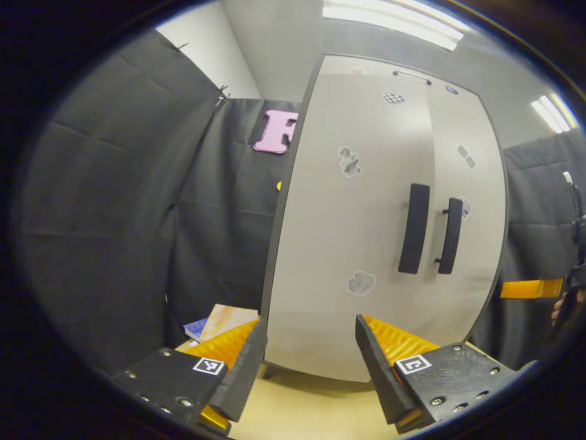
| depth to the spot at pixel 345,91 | 14.1 inches |
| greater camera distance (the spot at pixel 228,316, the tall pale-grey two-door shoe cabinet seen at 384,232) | The spot at pixel 228,316 |
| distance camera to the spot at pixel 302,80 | 70.9 inches |
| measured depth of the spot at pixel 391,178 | 13.4 inches |
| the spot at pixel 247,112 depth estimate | 41.1 inches |
